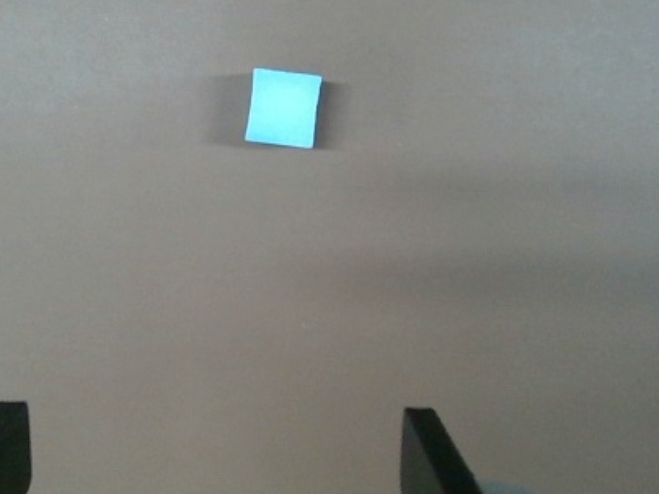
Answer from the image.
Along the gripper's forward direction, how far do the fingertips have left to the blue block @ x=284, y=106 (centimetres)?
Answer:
That'd be 38.4 centimetres.
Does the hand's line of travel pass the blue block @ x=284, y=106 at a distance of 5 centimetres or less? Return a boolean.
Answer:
False
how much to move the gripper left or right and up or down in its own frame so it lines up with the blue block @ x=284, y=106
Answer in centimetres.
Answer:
The gripper should go 3.4 centimetres right and 11.2 centimetres up.
